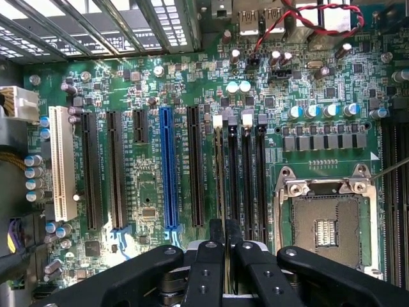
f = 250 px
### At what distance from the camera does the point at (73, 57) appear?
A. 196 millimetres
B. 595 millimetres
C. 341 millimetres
A

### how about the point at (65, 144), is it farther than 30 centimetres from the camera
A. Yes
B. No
B

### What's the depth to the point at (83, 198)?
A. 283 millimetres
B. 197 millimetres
B

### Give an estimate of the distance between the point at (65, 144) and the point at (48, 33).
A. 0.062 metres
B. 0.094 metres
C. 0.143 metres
B

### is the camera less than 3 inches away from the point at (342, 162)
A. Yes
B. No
B

